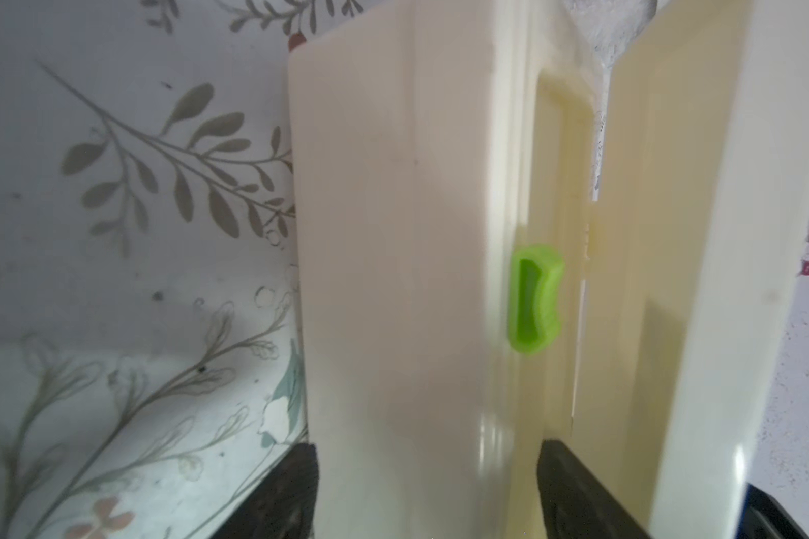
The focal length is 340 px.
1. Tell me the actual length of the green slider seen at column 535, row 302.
2.5 cm.
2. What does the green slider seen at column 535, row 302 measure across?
1.2 cm.
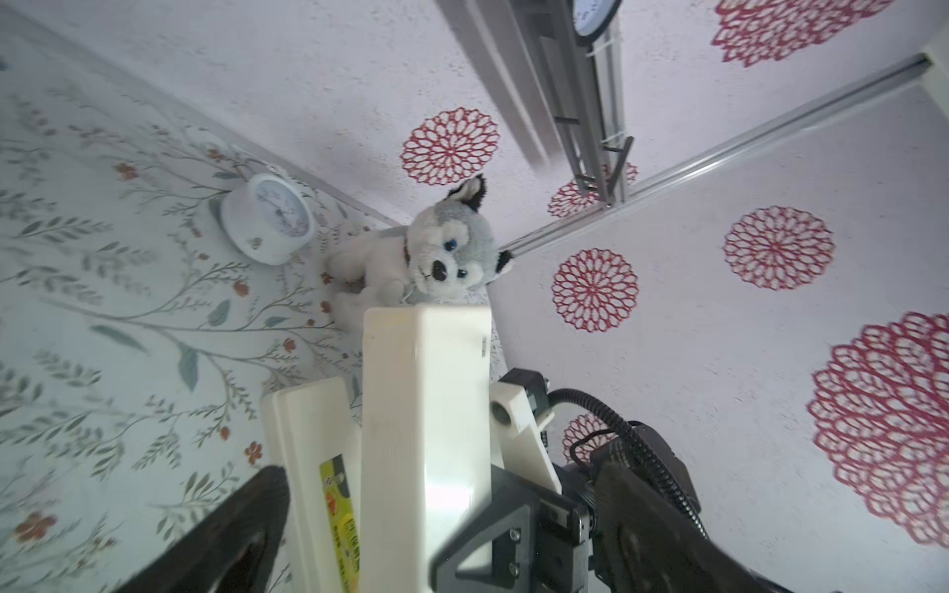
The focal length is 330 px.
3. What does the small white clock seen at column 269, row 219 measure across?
9.5 cm.
